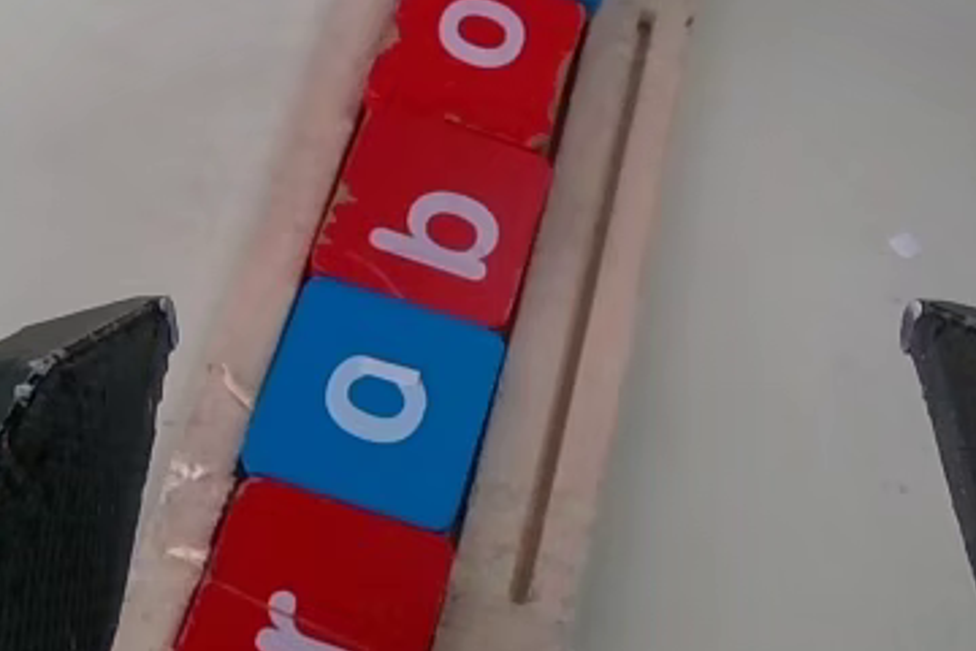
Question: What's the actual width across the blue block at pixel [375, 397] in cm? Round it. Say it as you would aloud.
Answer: three centimetres

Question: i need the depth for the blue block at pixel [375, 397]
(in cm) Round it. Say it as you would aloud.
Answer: fifteen centimetres

